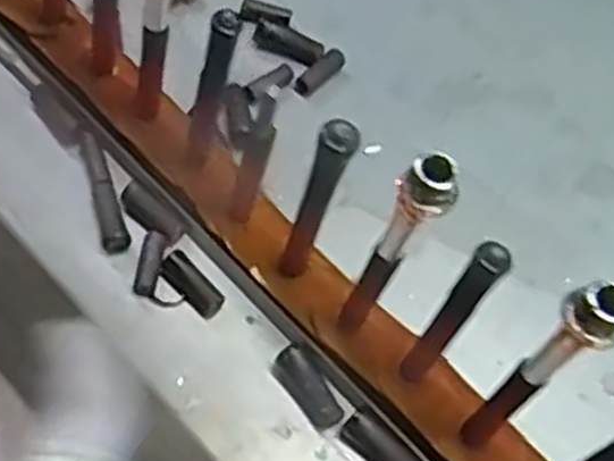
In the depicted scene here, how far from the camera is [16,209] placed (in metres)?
0.577

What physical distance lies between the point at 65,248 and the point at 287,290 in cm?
15.0

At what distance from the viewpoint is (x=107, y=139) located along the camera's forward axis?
60.5 cm

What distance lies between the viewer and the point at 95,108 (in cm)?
61.4

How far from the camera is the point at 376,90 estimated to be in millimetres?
709

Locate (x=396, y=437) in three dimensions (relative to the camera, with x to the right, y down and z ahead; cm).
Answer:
(5.3, 12.4, 52.2)

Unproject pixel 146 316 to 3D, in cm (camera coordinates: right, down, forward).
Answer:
(-10.3, 5.5, 55.4)

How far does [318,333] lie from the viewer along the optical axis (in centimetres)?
55.3

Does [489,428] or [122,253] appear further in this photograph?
[122,253]

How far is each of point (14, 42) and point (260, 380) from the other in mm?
314

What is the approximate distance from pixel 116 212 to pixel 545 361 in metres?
0.296

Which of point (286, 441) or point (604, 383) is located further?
point (604, 383)

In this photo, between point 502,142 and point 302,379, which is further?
point 502,142

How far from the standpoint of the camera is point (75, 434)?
1.249 ft

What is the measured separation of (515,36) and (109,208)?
0.402 meters

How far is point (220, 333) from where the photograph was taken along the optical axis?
55.6cm

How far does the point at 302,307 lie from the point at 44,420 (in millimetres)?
220

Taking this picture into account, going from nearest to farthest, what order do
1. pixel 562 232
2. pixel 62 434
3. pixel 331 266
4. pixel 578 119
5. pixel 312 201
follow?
pixel 62 434
pixel 312 201
pixel 331 266
pixel 562 232
pixel 578 119

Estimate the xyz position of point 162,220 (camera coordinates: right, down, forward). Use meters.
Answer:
(-0.097, -0.006, 0.581)

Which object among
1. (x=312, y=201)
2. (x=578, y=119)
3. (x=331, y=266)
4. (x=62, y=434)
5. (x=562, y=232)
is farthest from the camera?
(x=578, y=119)

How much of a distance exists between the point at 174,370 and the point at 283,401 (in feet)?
0.231

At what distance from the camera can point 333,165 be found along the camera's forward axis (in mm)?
464

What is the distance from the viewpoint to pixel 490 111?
28.10 inches
